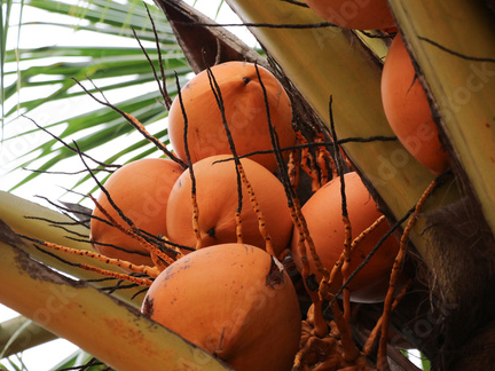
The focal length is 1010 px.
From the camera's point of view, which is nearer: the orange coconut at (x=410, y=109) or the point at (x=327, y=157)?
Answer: the orange coconut at (x=410, y=109)
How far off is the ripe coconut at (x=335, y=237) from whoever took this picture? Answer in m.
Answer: Its depth is about 1.52 m.
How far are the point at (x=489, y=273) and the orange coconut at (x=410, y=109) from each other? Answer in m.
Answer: approx 0.23 m
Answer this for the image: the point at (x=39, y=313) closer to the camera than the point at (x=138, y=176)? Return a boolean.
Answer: True
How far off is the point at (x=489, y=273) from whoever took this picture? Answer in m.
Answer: I'd estimate 1.27 m.
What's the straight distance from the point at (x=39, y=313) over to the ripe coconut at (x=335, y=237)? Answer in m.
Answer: Looks like 0.49 m.
